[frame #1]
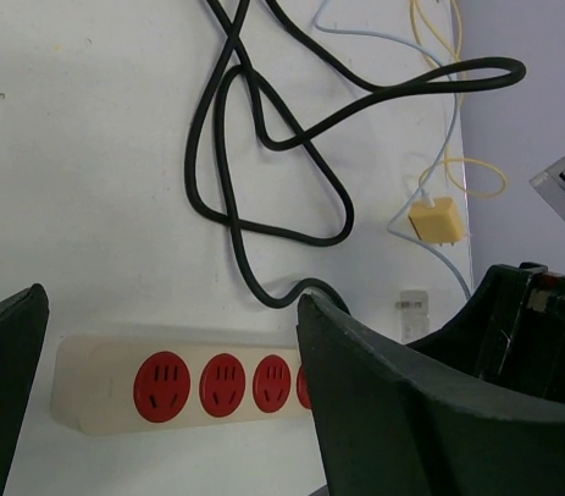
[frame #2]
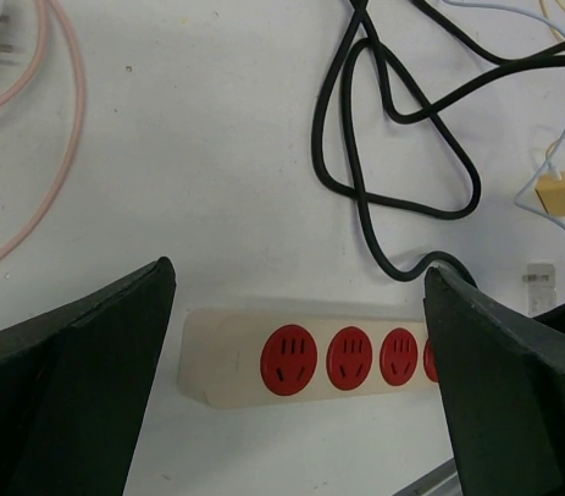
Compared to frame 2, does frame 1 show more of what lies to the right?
Yes
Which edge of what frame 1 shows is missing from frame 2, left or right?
Right
